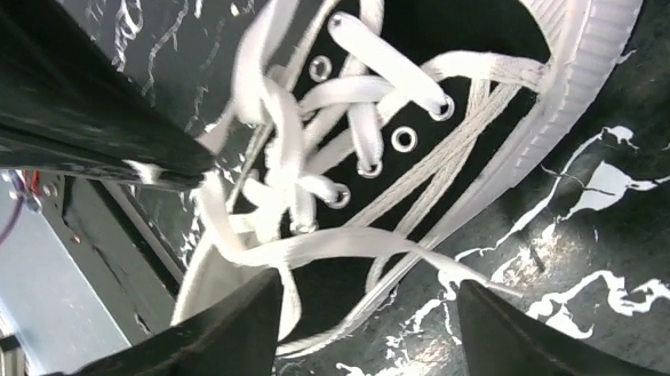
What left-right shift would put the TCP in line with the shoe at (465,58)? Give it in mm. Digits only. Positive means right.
31
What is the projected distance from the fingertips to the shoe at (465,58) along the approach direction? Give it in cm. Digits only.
5
